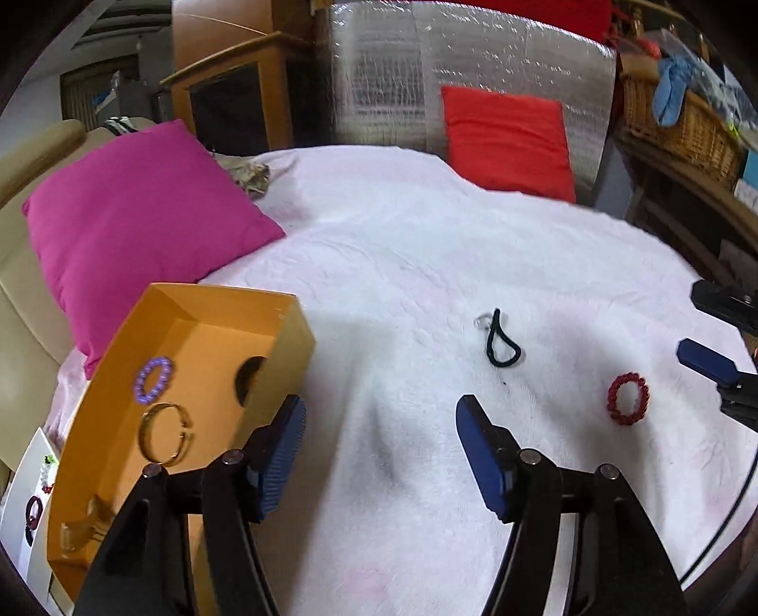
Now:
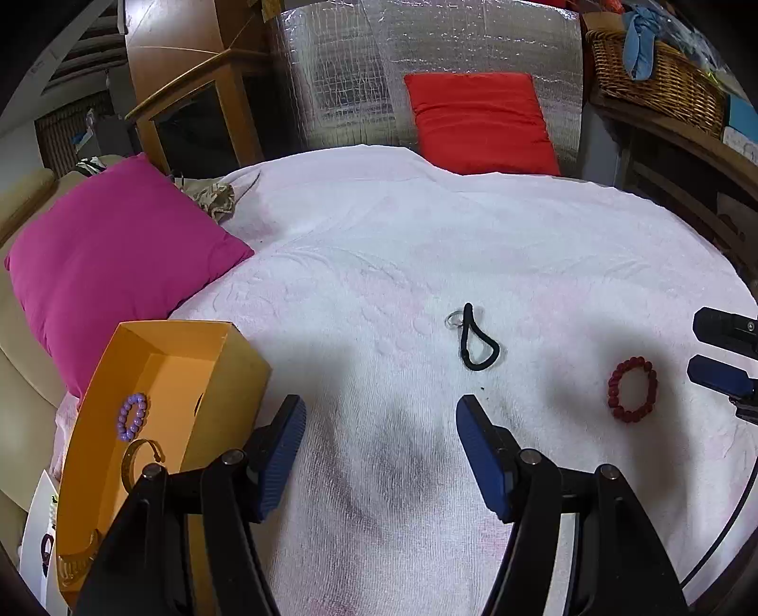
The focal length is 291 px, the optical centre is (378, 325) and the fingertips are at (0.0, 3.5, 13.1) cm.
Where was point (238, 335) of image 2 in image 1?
[298, 307]
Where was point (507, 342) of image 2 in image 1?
[526, 346]
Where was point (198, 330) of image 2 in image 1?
[247, 299]
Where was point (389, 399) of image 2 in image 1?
[427, 382]
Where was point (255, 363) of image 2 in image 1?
[306, 336]
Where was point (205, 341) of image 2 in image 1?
[256, 310]
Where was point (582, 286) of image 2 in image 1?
[591, 307]
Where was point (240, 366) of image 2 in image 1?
[296, 336]
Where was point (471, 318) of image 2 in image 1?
[498, 322]
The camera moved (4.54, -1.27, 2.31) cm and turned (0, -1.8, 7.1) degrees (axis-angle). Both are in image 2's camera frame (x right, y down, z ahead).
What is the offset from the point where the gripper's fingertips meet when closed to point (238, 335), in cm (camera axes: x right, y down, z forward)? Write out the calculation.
Match in image 1: (298, 307)
Lens distortion: too large to triangulate
Estimated depth ≈ 19.0 cm
Right of the camera ≈ -9.9 cm
Down from the camera ≈ 0.7 cm
Offset = (right, down, depth) - fingertips = (-9.9, 0.7, 19.0) - (0.0, 3.5, 13.1) = (-9.9, -2.8, 5.9) cm
If I closed now, would that point be between the fingertips? no
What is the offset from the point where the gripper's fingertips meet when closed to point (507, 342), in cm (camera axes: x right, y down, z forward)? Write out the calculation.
Match in image 1: (526, 346)
Lens distortion: too large to triangulate
Estimated depth ≈ 23.2 cm
Right of the camera ≈ 11.1 cm
Down from the camera ≈ 1.5 cm
Offset = (right, down, depth) - fingertips = (11.1, 1.5, 23.2) - (0.0, 3.5, 13.1) = (11.1, -2.0, 10.1) cm
If I closed now, would that point be between the fingertips? no
